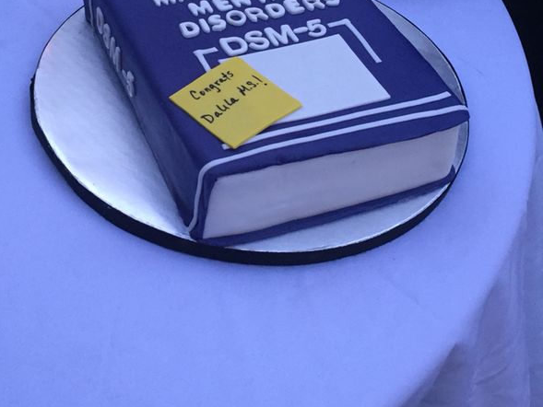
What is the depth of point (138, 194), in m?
0.577
